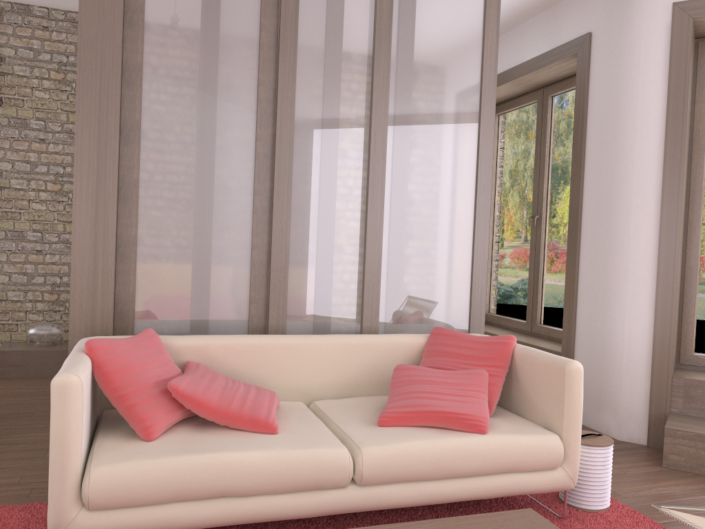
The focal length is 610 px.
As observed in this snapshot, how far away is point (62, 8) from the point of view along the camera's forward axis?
17.9ft

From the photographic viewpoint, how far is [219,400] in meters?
2.57

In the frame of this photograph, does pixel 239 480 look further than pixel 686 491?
No

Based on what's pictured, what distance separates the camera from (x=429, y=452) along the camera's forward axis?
2.50m

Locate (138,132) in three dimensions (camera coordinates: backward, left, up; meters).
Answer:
(-3.16, 1.11, 0.68)

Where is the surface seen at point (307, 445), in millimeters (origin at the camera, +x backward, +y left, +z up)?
(-2404, 178, -714)

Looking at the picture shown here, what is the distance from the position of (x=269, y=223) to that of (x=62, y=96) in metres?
3.29

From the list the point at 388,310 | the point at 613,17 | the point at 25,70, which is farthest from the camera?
the point at 25,70

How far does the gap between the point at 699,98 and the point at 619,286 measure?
1.40 metres

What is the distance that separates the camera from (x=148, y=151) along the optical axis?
10.5 feet

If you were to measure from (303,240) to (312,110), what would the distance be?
2.40 ft

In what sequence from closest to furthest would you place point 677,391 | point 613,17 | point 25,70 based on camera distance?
point 677,391
point 613,17
point 25,70

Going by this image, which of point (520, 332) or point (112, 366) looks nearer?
point (112, 366)

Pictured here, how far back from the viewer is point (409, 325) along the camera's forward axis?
3614 mm

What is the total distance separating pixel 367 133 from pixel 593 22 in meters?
2.19

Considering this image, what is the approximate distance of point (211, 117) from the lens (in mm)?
3291

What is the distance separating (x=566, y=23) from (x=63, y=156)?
14.6ft

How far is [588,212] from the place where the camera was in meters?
4.47

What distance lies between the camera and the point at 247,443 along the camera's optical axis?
2.39m

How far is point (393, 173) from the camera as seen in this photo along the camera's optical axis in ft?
11.6

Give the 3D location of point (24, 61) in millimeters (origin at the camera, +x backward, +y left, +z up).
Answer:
(-5413, 2908, 1797)

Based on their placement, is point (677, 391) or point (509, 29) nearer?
point (677, 391)

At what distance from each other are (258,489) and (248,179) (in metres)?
1.72
